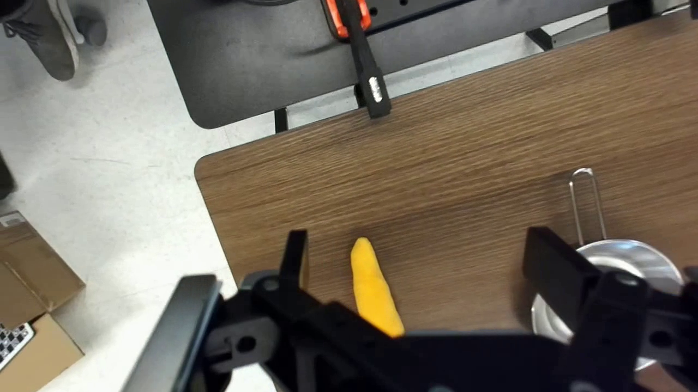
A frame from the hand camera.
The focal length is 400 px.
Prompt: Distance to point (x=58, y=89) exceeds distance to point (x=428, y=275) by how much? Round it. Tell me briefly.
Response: Point (x=58, y=89) is 64 cm farther back.

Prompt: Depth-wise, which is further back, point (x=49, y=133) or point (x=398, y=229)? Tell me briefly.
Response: It's point (x=49, y=133).

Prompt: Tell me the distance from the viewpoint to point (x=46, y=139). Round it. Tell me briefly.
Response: Approximately 107 cm.

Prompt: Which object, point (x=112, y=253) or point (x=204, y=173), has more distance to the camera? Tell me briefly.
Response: Looks like point (x=112, y=253).

